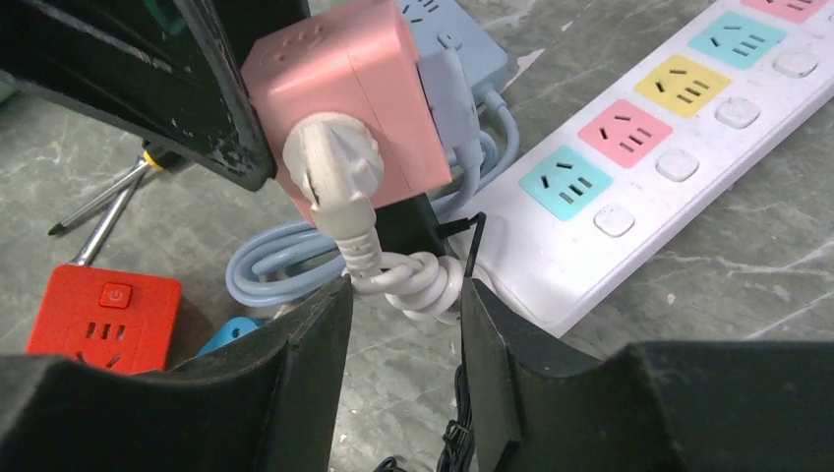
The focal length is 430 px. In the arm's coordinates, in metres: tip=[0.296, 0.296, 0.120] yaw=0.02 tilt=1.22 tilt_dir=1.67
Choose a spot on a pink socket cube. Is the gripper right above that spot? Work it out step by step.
Pink socket cube: at (334, 64)
Where the gripper would land: (453, 327)
Error right in the image ≈ -0.012 m
Error up in the image ≈ 0.057 m
Image right, in the arm's axes = (cos(yaw), sin(yaw)) = (cos(0.02), sin(0.02)) = (1.000, 0.020)
Image up, in the arm's axes = (-sin(yaw), cos(yaw)) = (-0.020, 1.000)
Move = error right × image right + error up × image up = -0.012 × (1.000, 0.020) + 0.057 × (-0.020, 1.000) = (-0.013, 0.057) m
Target = tip + move = (0.296, 0.296) + (-0.013, 0.057) = (0.283, 0.353) m
Distance to move = √((-0.013)² + 0.057²) = 0.058 m
Lined up (within 0.02 m)? 0.058 ≥ 0.02, so no
